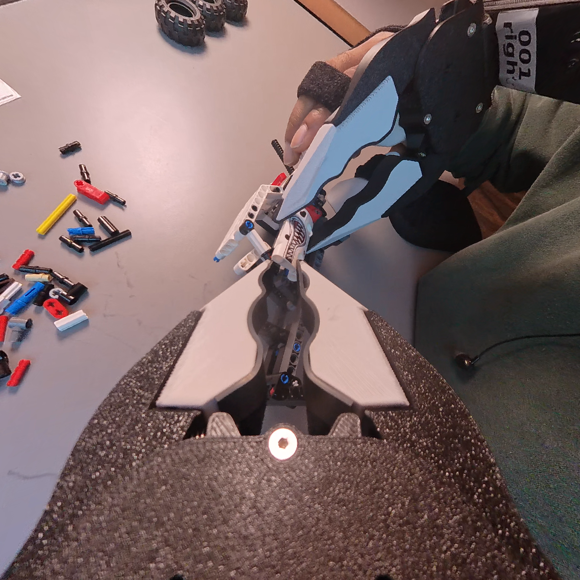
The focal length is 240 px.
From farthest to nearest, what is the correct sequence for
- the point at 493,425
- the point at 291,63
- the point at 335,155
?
the point at 291,63 > the point at 493,425 > the point at 335,155

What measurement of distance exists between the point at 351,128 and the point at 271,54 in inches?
13.98

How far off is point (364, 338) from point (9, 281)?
0.745 feet

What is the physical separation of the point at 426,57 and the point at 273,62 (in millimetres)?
331

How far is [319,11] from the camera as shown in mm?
464

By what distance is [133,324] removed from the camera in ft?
0.600

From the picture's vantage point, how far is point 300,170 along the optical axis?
0.505ft

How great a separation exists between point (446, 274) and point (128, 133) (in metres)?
0.371

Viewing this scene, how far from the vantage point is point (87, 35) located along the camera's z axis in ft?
0.840

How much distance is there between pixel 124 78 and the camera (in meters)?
0.255

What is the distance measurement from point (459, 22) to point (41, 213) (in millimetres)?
299

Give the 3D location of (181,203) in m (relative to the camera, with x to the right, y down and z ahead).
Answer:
(-0.103, -0.082, 0.232)

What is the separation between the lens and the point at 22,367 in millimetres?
148

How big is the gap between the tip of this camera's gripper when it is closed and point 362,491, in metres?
0.120

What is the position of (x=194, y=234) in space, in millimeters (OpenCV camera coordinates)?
(-89, -51, 226)

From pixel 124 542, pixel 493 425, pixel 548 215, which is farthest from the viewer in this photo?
pixel 548 215

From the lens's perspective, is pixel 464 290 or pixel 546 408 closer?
pixel 546 408

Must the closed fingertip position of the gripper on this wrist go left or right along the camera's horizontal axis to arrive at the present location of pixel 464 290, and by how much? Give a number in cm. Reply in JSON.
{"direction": "right", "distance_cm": 18.8}

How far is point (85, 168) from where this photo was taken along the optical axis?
203 mm

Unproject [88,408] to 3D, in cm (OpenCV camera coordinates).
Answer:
(-13.0, 7.6, 15.7)

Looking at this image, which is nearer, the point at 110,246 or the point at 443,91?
the point at 443,91

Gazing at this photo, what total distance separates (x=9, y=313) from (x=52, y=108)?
0.616 ft

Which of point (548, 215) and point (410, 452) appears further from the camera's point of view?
point (548, 215)

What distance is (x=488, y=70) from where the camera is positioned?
15.3 centimetres

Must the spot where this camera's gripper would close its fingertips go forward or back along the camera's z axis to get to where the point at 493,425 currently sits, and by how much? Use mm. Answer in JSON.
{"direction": "forward", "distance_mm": 44}

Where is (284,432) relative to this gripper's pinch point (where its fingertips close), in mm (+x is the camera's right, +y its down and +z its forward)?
(-1, 47, -96)

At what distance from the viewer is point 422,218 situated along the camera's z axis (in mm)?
342
